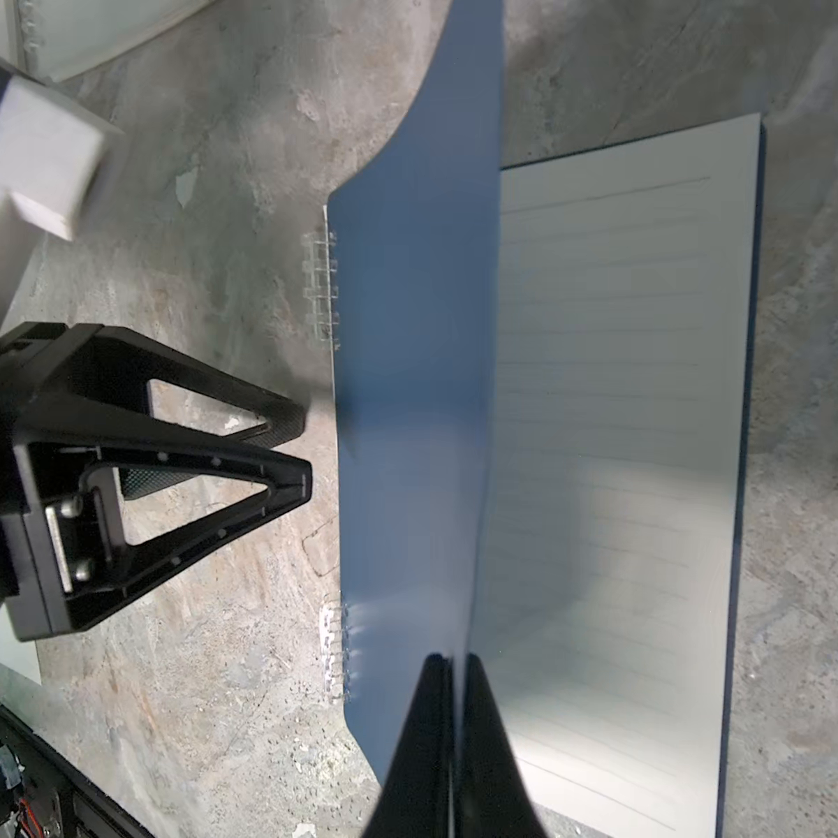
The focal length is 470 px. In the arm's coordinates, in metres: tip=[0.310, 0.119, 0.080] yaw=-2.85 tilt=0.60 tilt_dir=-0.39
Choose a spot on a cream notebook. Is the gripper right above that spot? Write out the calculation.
Cream notebook: at (628, 225)
Spot straight below the gripper: (550, 547)
Error right in the image ≈ 0.022 m
Error up in the image ≈ 0.100 m
Image right, in the arm's axes = (cos(yaw), sin(yaw)) = (cos(-2.85), sin(-2.85)) = (-0.958, -0.287)
Image up, in the arm's axes = (-sin(yaw), cos(yaw)) = (0.287, -0.958)
Move = error right × image right + error up × image up = 0.022 × (-0.958, -0.287) + 0.100 × (0.287, -0.958) = (0.008, -0.102) m
New position = tip + move = (0.310, 0.119) + (0.008, -0.102) = (0.318, 0.017) m
Length of the move = √(0.008² + (-0.102)²) = 0.102 m
Lined up (within 0.02 m)? 0.102 ≥ 0.02, so no
